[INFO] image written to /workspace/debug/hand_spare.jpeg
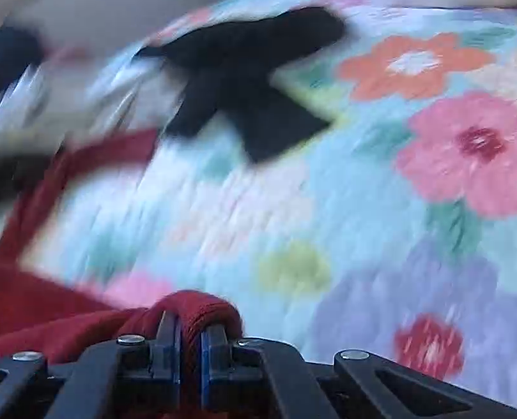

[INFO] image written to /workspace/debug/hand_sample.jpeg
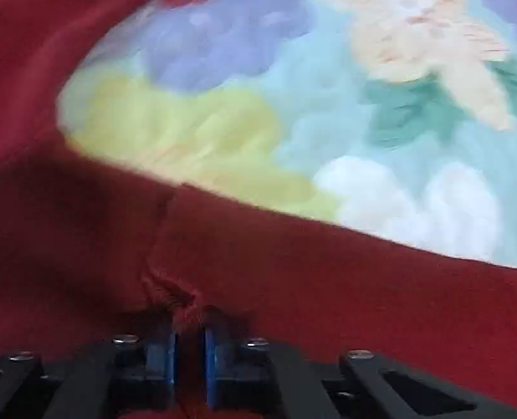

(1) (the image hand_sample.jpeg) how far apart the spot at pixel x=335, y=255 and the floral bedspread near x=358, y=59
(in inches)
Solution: ~5.3 inches
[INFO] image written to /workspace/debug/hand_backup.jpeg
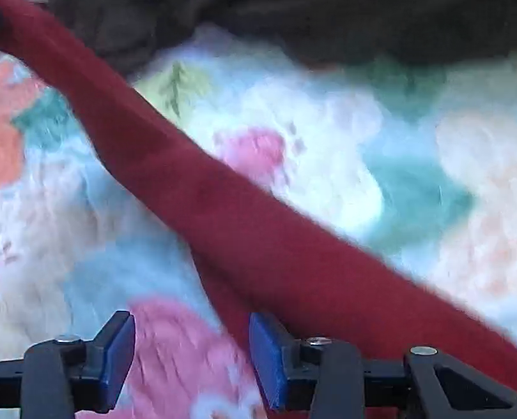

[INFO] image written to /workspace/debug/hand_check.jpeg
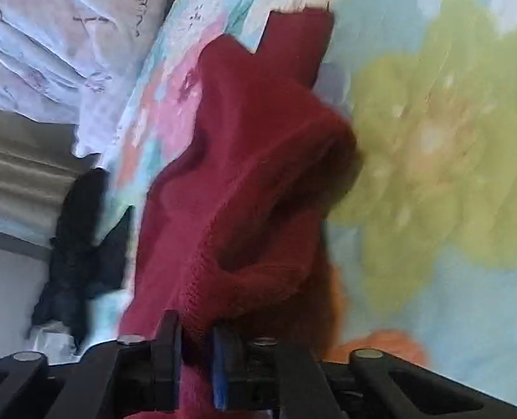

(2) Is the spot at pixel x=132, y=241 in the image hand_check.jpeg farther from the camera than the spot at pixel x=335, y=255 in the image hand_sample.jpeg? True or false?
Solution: true
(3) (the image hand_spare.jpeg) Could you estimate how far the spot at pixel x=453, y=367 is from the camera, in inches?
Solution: ~10.1 inches
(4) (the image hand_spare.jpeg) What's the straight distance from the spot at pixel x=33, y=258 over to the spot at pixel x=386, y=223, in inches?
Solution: ~13.8 inches
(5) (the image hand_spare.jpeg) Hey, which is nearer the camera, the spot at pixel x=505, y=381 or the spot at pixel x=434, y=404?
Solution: the spot at pixel x=434, y=404
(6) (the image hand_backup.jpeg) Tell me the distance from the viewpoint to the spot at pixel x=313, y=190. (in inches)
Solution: ~9.0 inches
